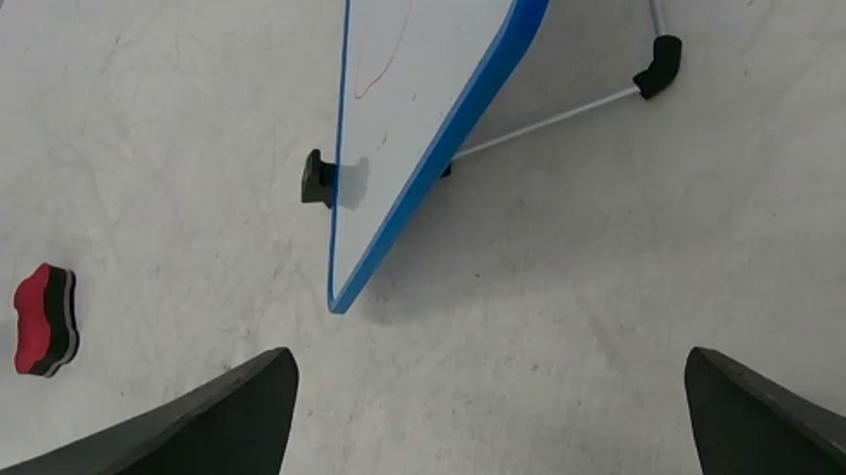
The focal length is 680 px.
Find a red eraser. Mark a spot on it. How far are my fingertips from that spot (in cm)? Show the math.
Where the fingertips would meet: at (488, 370), depth ≈ 14.9 cm
Red eraser: at (44, 297), depth ≈ 43.3 cm
Ahead = object depth − fingertip depth = 43.3 − 14.9 = 28.4 cm
Right of the fingertips ≈ -28.9 cm
Down from the fingertips ≈ -1.3 cm
Total distance = √(ahead² + right² + down²) = √(28.4² + (-28.9)² + (-1.3)²) = 40.5 cm
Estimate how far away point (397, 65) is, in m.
0.21
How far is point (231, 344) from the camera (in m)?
0.35
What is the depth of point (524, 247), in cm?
27.9
